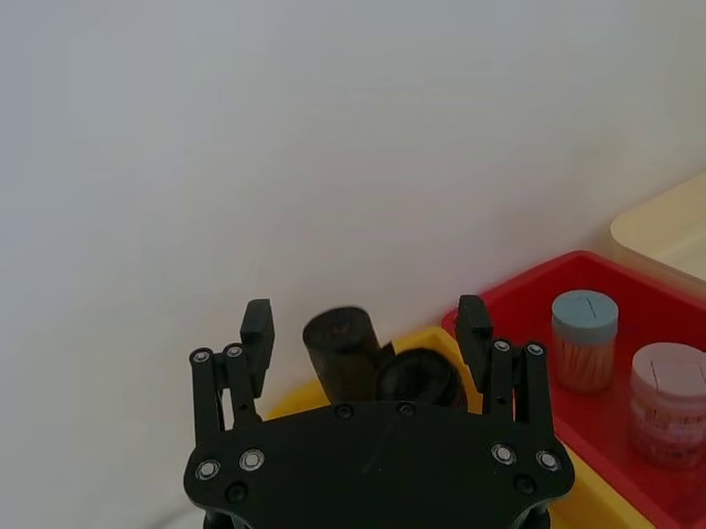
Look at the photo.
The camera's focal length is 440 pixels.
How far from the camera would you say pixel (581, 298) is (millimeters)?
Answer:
~374 mm
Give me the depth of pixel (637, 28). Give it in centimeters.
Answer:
~41.8 cm
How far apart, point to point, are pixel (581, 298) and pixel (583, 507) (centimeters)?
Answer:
~16.9 cm
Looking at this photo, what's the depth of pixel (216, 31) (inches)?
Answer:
~10.8 in
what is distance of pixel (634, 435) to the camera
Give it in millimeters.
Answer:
~328 mm
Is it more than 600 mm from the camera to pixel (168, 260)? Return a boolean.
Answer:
False
